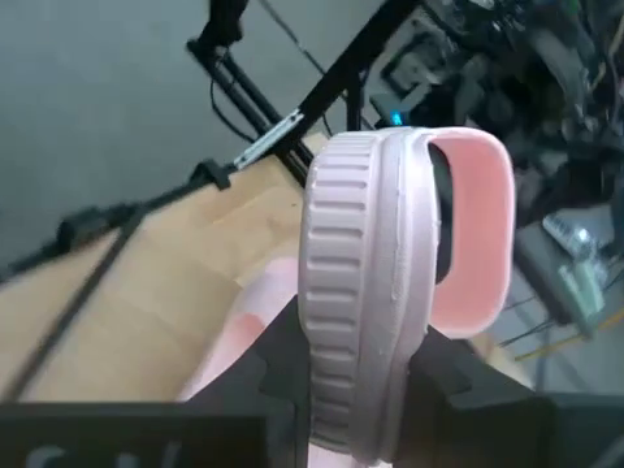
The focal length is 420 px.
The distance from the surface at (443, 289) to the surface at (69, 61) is 207.3 centimeters.
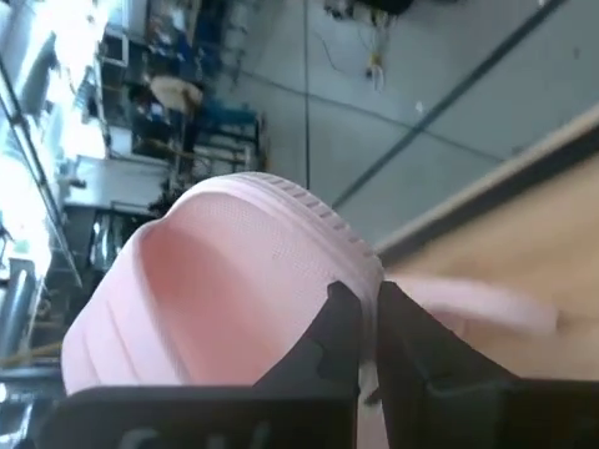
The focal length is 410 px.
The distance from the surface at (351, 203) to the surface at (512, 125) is 131.7 centimeters.
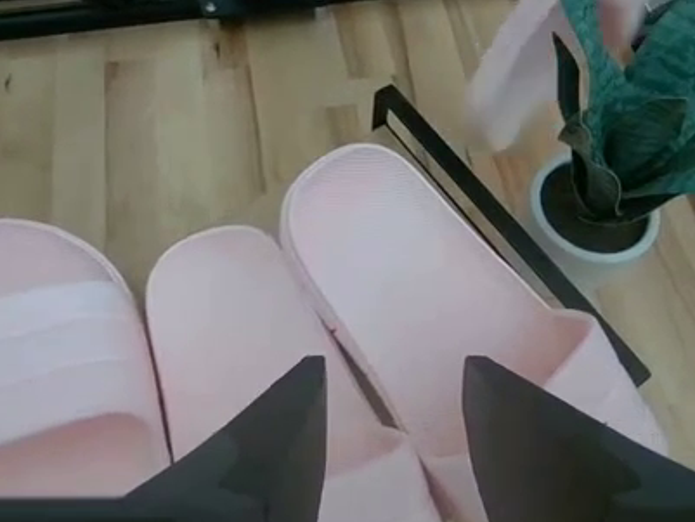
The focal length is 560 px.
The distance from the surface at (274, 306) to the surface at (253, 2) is 41.2 centimeters.
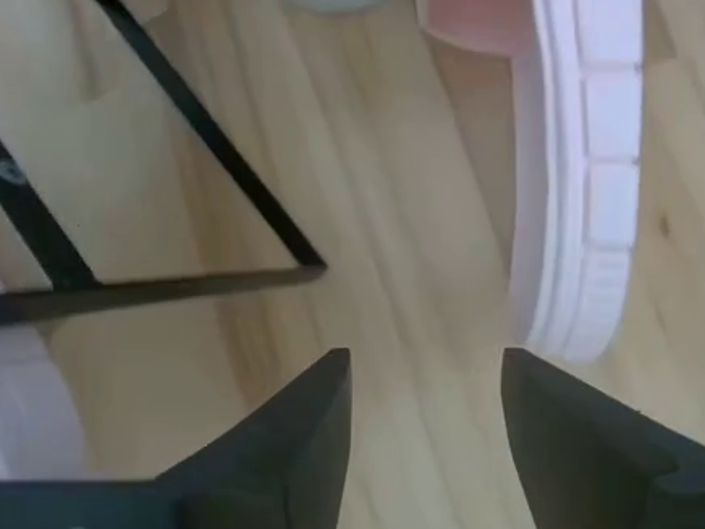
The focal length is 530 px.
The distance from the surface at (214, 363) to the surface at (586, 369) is 18.2 centimeters.
